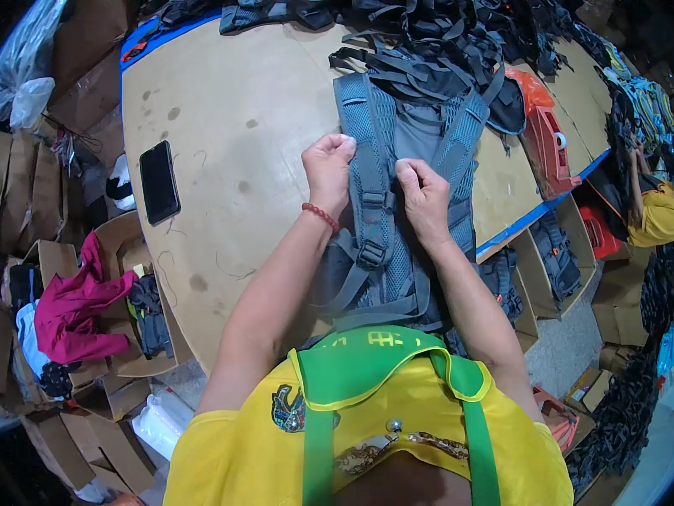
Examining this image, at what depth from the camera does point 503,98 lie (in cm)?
41.9

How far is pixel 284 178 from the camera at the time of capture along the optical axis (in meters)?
0.444

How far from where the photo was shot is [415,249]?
388 millimetres

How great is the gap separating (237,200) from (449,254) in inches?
13.85

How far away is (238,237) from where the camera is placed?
42.7 cm

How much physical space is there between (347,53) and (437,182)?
0.396 meters

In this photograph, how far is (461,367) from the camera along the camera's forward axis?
24.3 centimetres

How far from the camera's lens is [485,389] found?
205 millimetres

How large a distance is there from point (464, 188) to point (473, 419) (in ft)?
1.151

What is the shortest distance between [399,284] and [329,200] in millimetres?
170

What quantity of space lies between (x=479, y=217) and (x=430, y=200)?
228mm

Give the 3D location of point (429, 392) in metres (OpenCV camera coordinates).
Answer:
(0.088, 0.132, 0.210)

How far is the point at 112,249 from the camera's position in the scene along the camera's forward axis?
105.9 cm

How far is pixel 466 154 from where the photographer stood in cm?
37.2

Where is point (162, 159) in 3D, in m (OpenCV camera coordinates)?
(-0.352, -0.190, 0.412)

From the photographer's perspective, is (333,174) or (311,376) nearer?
(311,376)

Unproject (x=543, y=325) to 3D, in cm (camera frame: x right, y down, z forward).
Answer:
(138.2, 47.7, 128.8)

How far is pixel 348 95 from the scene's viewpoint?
0.340 meters

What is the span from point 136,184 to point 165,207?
0.367 ft

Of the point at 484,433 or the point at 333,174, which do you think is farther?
the point at 333,174
